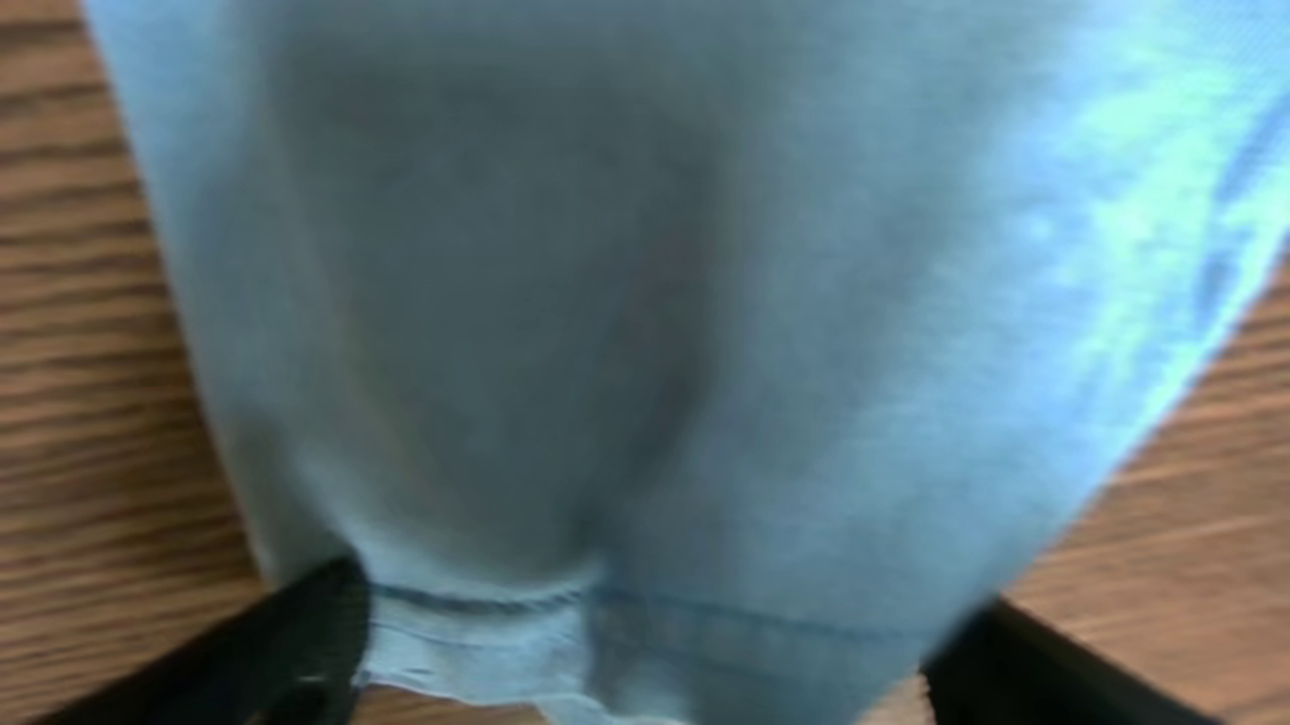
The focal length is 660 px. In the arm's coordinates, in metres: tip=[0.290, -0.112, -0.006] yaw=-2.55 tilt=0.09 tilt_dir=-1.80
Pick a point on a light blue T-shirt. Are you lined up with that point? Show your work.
Light blue T-shirt: at (710, 299)
Spot straight below the gripper: (640, 596)
Offset right in the picture: about 0.008 m
Offset up in the picture: about 0.045 m
Picture right, in the arm's axes = (cos(yaw), sin(yaw)) = (cos(-2.55), sin(-2.55)) = (-0.830, -0.558)
Picture up, in the arm's axes = (-sin(yaw), cos(yaw)) = (0.558, -0.830)
Move = offset right * picture right + offset up * picture up = 0.008 * (-0.830, -0.558) + 0.045 * (0.558, -0.830) = (0.018, -0.042) m
Target = tip + move = (0.290, -0.112) + (0.018, -0.042) = (0.308, -0.154) m
Length of the move = sqrt(0.018^2 + (-0.042)^2) = 0.046 m
Lined up (within 0.02 m)? 0.046 >= 0.02, so no
